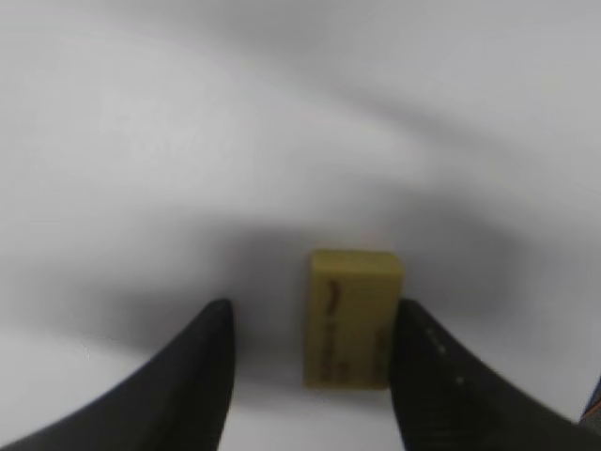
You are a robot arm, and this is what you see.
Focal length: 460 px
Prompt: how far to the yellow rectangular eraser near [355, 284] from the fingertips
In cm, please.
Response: 2.6 cm

